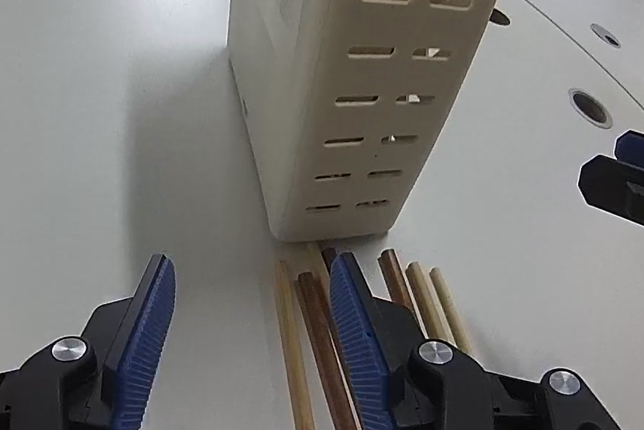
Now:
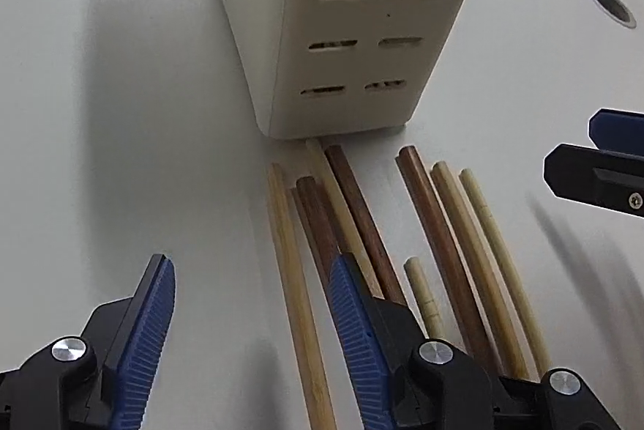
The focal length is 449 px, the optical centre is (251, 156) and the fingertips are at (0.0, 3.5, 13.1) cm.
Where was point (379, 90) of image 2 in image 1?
[368, 207]
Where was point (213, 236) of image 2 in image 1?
[226, 307]
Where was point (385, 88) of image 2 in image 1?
[373, 205]
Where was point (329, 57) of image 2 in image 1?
[330, 184]
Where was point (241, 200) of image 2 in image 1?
[252, 281]
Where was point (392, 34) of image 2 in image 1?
[379, 168]
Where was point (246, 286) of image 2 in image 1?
[252, 350]
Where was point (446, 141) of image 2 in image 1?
[421, 242]
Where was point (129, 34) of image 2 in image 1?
[163, 139]
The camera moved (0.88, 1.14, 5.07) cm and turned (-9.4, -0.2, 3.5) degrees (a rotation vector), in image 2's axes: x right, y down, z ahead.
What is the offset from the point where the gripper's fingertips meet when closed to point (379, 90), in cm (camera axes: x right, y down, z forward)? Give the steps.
Match in image 1: (368, 207)
Lens distortion: too large to triangulate
Depth by eye ≈ 17.2 cm
Right of the camera ≈ 5.1 cm
Down from the camera ≈ -2.6 cm
From the fingertips = (right, down, depth) - fingertips = (5.1, -2.6, 17.2) - (0.0, 3.5, 13.1) = (5.1, -6.1, 4.1) cm
Would closing now pinch that exact spot? no
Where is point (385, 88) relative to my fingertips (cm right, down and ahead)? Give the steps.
Match in image 1: (373, 205)
Lens distortion: too large to triangulate
Depth by eye ≈ 17.1 cm
Right of the camera ≈ 5.3 cm
Down from the camera ≈ -2.7 cm
From the fingertips = (right, down, depth) - fingertips = (5.3, -2.7, 17.1) - (0.0, 3.5, 13.1) = (5.3, -6.2, 4.0) cm
Would closing now pinch that exact spot? no
